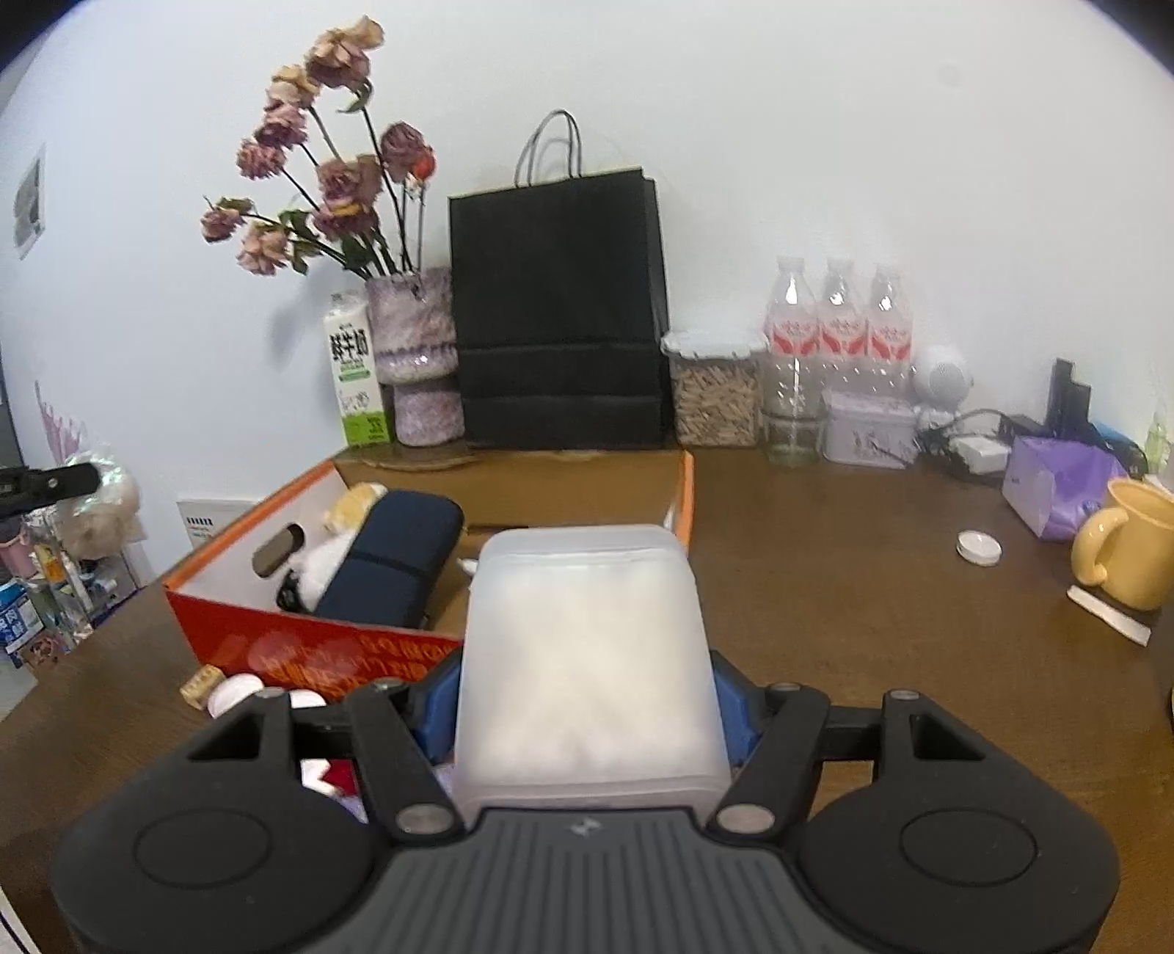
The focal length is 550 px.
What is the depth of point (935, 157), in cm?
46.2
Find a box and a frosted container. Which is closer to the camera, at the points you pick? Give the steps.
Box: pixel (226, 610), depth ≈ 26.9 cm
Frosted container: pixel (588, 697), depth ≈ 9.5 cm
Depths: 9.5 < 26.9
Closer: frosted container
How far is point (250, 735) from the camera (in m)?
0.075
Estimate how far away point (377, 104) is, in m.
0.600
